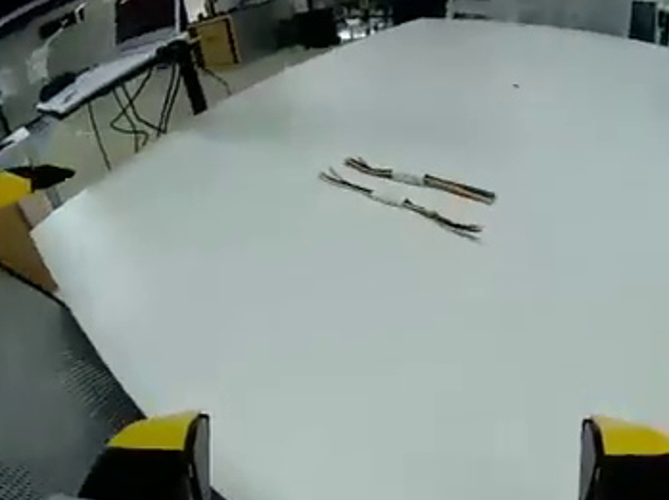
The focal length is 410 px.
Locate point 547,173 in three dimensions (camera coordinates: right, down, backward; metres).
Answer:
(0.193, -0.071, -0.330)

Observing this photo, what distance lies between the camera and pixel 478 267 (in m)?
0.261

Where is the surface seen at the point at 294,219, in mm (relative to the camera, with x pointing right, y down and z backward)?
(-35, -27, -353)

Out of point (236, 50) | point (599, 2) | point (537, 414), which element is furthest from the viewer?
point (236, 50)

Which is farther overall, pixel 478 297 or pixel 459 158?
pixel 459 158

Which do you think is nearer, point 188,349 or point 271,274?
point 188,349

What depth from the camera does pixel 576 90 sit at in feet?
1.578

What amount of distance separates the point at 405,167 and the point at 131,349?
0.292 metres

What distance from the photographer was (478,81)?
556 millimetres

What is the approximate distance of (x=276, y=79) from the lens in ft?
2.527

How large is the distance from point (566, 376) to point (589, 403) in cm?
2.1

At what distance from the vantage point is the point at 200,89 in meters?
0.834

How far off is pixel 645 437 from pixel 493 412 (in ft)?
0.368

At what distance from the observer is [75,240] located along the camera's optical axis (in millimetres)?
434

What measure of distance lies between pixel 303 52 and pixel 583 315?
476.9 centimetres

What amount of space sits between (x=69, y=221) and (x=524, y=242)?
21.88 inches

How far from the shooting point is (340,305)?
0.263 meters

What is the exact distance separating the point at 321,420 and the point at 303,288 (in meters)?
0.104

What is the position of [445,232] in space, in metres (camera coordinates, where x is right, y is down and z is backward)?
(0.083, -0.013, -0.297)

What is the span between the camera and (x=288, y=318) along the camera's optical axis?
26.4 cm

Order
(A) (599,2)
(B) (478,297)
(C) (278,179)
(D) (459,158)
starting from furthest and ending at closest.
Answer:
(A) (599,2)
(C) (278,179)
(D) (459,158)
(B) (478,297)

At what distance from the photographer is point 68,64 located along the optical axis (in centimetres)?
418.1

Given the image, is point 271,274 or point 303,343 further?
point 271,274
